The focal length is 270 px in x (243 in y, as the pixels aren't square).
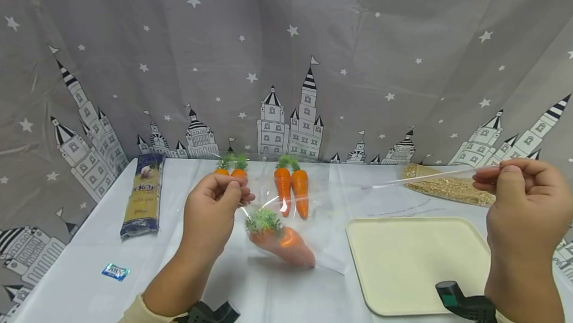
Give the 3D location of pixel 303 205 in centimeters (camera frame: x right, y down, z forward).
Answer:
(4.2, 11.8, 65.0)

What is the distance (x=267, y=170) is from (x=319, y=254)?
0.904 feet

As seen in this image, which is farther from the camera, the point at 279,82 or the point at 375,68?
the point at 279,82

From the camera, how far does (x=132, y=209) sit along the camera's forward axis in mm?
584

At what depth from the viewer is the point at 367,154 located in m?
0.776

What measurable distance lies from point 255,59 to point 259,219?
418 mm

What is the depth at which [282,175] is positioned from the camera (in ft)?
2.297

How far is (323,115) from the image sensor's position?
67.0 centimetres

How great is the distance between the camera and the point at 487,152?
749 millimetres

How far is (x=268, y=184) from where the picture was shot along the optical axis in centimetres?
69.6

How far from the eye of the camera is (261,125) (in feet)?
2.486

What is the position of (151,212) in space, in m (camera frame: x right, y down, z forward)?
(-0.297, 0.124, 0.593)

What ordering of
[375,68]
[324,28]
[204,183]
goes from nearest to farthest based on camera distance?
[204,183]
[324,28]
[375,68]

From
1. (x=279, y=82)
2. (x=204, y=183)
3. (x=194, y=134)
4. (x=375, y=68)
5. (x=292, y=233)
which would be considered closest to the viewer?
(x=204, y=183)

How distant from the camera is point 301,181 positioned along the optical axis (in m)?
0.701

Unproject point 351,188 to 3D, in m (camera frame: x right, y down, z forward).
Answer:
(0.172, 0.080, 0.712)

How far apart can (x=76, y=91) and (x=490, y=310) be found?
2.659 feet

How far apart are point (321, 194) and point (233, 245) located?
0.827 feet

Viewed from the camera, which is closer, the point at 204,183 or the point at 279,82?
the point at 204,183

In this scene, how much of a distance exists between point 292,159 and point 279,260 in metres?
0.312

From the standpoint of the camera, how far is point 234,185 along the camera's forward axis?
1.245 ft

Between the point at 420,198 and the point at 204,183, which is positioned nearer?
the point at 204,183

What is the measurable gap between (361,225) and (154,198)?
1.588 ft
